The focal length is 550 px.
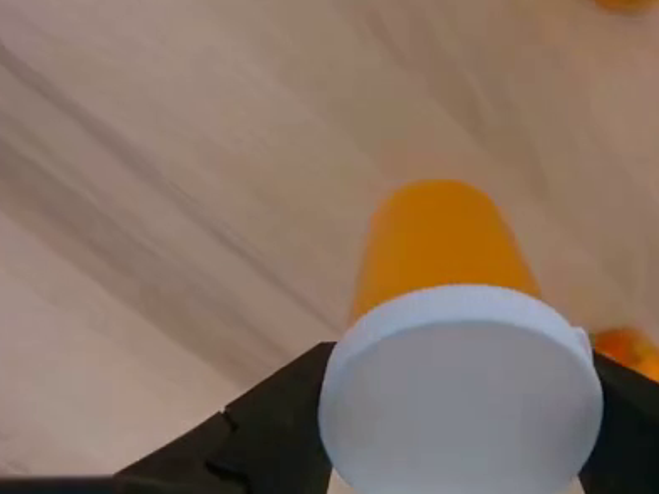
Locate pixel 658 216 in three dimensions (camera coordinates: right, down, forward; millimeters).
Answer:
(107, -10, 166)

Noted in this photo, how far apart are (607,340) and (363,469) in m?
0.13

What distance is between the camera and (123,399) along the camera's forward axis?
25.6cm

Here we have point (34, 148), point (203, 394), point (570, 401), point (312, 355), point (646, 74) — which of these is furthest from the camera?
point (203, 394)

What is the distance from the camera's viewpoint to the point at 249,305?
0.24 meters

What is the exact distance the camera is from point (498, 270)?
0.10 meters

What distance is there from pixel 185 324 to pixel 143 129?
9.6 centimetres

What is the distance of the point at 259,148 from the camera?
174mm

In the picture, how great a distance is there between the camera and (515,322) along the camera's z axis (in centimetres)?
7.4

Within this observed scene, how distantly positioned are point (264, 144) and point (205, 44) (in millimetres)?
32

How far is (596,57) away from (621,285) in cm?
7.5

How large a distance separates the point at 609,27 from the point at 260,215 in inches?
4.72

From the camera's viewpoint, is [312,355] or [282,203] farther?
[282,203]

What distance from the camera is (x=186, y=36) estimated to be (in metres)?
0.17

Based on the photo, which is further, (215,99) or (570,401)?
(215,99)

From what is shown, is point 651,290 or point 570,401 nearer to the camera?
point 570,401

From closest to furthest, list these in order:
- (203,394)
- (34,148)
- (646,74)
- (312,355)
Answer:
(312,355) → (646,74) → (34,148) → (203,394)

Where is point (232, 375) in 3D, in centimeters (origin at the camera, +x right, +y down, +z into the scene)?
(-4.2, 5.7, 24.8)

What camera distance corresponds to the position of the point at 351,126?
16.9cm

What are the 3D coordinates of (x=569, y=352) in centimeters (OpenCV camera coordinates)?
(3.5, 1.5, 7.5)

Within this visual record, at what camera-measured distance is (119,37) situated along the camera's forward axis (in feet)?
0.55

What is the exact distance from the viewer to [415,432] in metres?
0.08

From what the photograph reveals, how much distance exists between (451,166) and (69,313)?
174 millimetres
